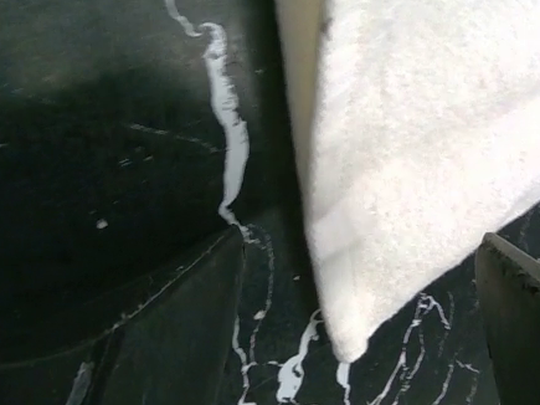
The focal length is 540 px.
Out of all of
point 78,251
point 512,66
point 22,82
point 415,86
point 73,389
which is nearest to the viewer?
point 73,389

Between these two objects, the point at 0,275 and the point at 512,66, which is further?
the point at 512,66

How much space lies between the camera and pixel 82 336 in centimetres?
8.3

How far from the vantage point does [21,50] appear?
4.24 inches

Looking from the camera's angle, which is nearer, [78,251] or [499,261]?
[499,261]

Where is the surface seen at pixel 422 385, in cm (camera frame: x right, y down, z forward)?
(7.7, 9.2, 26.5)

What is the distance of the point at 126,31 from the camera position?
0.381 ft

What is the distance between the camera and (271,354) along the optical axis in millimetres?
187

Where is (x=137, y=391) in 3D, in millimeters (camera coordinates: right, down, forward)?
(-20, 30, 90)

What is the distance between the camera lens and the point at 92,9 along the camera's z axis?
11.1 cm

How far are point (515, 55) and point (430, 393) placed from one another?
7.10 inches

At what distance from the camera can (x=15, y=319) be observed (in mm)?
131

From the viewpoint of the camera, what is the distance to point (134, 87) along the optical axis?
12.2 cm

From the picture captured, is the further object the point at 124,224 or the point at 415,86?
the point at 415,86

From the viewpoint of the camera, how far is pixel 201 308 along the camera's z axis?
0.121 metres

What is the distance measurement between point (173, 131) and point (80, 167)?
22 mm

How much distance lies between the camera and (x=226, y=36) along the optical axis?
0.421 ft

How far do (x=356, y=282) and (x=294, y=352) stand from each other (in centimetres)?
3.6

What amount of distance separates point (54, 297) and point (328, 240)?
0.241 ft

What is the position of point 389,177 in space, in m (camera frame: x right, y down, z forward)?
(0.039, -0.008, 0.170)

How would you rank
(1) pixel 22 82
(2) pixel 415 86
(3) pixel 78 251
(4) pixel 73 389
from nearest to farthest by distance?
(4) pixel 73 389 < (1) pixel 22 82 < (3) pixel 78 251 < (2) pixel 415 86

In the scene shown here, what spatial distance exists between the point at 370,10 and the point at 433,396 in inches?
8.79

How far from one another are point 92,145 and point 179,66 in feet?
0.084
